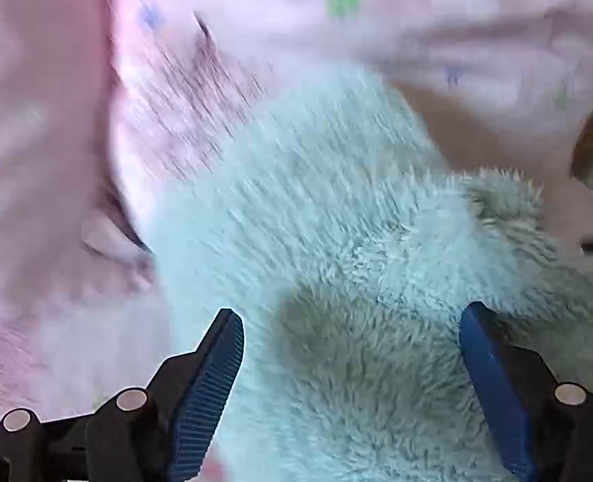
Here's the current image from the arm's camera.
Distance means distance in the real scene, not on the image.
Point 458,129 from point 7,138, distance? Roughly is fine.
approximately 13 inches
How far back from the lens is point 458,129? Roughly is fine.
approximately 12 inches
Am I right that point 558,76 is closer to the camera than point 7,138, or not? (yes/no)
no
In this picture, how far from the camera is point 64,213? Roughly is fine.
approximately 11 inches
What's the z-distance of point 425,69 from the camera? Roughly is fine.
approximately 11 inches
